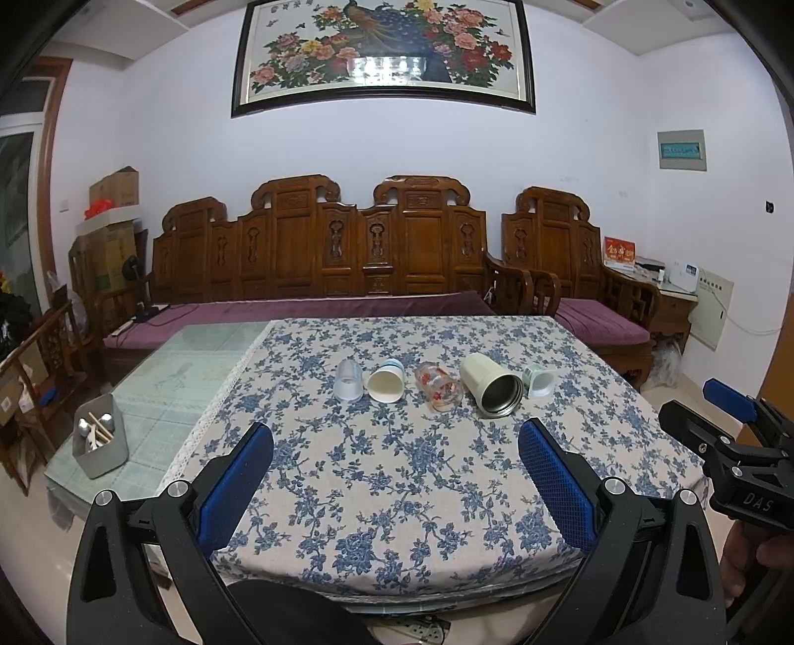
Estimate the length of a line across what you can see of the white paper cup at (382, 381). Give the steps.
Physical size ≈ 7.0 cm
Endpoints: (367, 381), (404, 381)
Size in the image = 404 - 367 = 37 px
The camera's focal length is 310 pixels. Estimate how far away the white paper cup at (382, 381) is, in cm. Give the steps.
Depth = focal length * physical size / size in the image = 310 * 7.0 / 37 = 58.6 cm
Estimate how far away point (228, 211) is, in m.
1.533
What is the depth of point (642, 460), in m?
0.383
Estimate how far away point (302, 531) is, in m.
0.321
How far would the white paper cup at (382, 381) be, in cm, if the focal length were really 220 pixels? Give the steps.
Depth = focal length * physical size / size in the image = 220 * 7.0 / 37 = 41.6 cm
